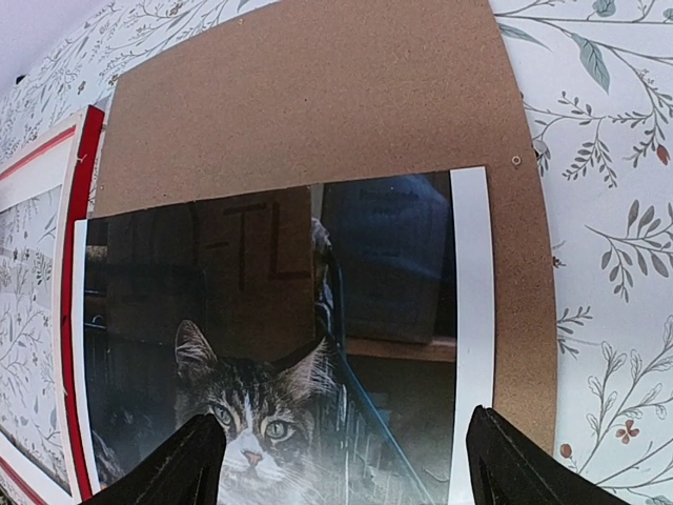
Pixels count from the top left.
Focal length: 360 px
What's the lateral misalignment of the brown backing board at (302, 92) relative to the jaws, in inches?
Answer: From here, 0.8 in left.
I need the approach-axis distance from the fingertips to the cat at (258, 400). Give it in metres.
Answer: 0.061 m forward.
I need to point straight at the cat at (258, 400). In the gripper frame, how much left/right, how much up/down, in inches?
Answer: To line the gripper up with the cat at (258, 400) in its own frame, it should move 1.7 in left and 2.2 in down.
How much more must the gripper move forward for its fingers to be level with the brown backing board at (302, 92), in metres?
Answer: 0.147 m or so.
